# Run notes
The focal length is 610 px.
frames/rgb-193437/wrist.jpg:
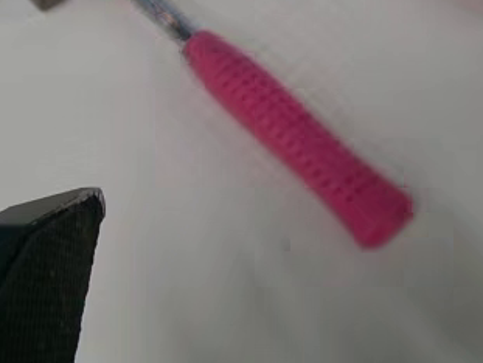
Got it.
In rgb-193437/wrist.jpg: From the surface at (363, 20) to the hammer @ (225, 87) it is sixty-three millimetres.
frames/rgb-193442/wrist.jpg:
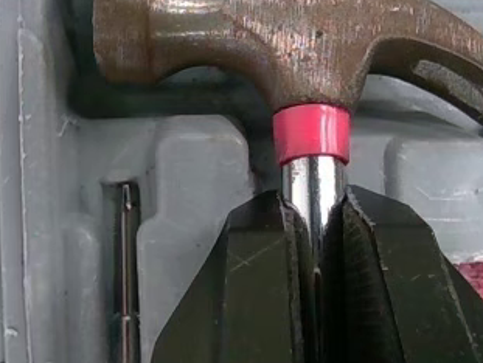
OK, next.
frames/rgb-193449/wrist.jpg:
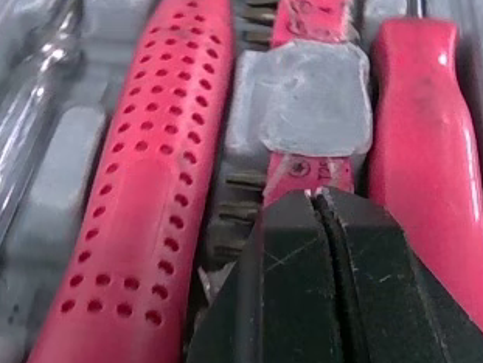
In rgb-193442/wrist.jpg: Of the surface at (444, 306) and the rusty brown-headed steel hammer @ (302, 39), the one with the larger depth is the rusty brown-headed steel hammer @ (302, 39).
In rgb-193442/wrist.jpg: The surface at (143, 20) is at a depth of ninety-seven millimetres.
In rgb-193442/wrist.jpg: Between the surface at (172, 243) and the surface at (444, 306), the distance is fifty millimetres.
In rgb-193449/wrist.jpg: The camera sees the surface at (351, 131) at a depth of one hundred nineteen millimetres.
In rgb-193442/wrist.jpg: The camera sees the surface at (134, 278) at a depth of one hundred six millimetres.
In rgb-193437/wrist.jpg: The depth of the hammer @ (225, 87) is two hundred eight millimetres.
